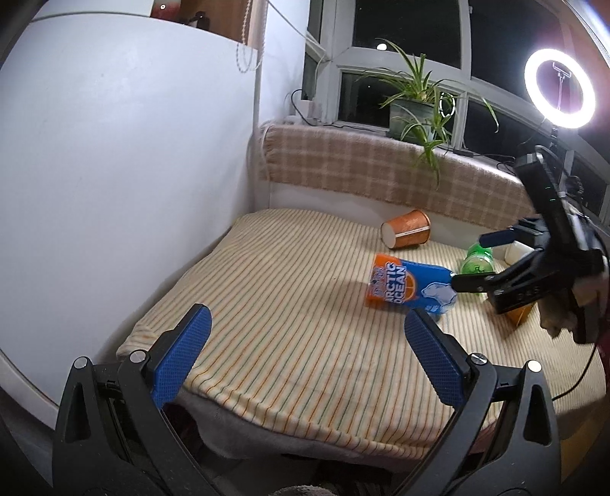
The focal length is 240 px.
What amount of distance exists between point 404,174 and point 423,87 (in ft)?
0.94

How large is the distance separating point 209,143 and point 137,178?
0.17 meters

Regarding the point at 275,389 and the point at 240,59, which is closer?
the point at 275,389

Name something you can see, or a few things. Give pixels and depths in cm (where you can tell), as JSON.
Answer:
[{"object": "green cup", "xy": [477, 261], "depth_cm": 31.6}, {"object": "checked cloth sill", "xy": [362, 164], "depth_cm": 47.9}, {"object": "potted plant", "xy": [414, 111]}, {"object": "white wall", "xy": [114, 172], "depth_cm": 21.4}, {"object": "orange paper cup", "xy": [406, 234], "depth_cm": 41.1}, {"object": "striped mat", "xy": [290, 305], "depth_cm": 29.4}]

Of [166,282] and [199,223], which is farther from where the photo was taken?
[199,223]

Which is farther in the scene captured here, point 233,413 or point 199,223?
point 199,223

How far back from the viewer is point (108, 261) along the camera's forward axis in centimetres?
23.1

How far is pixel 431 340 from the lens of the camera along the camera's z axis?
79 millimetres

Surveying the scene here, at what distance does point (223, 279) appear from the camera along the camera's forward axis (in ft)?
1.05

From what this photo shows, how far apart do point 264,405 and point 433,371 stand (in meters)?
0.16

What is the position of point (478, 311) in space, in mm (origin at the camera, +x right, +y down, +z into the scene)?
(277, 110, 288)

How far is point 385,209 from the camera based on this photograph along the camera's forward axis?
1.674ft

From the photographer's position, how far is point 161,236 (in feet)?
1.07

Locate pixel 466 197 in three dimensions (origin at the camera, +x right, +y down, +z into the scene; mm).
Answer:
(359, -98, 427)

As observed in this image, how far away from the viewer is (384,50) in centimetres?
88.7

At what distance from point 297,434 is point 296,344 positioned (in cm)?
10.2

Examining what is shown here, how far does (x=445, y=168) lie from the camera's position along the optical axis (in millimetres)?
420

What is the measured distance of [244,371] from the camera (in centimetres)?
20.7
